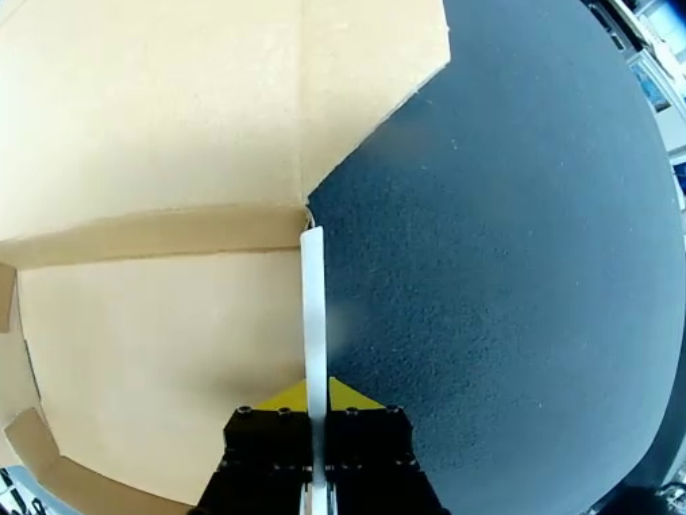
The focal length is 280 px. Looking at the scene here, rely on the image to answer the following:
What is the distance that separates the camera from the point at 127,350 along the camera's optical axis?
0.322 feet

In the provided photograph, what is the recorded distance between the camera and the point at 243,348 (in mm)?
102

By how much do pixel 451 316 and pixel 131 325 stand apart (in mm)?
141

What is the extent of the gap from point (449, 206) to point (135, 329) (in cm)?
14.8

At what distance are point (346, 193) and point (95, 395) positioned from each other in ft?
0.540

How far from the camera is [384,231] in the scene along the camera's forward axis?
4.39 inches

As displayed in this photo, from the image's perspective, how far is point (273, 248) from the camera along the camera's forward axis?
0.352ft

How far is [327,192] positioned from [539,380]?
140 mm

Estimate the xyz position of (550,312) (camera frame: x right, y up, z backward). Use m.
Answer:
(0.106, -0.025, -0.115)

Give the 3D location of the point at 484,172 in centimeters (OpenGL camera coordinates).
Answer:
(6.6, 4.0, -11.7)

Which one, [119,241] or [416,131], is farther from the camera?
[416,131]

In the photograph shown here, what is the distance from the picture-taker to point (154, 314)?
10.1cm

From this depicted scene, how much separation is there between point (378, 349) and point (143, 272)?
10.6cm

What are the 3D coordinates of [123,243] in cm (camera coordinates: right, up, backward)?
(-9.4, 0.8, -9.6)

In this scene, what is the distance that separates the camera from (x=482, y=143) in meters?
0.119

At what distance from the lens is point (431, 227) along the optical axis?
0.113m

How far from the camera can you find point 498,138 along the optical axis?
120mm

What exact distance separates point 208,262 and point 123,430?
0.105 metres

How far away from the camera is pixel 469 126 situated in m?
0.119

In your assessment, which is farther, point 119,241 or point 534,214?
point 534,214
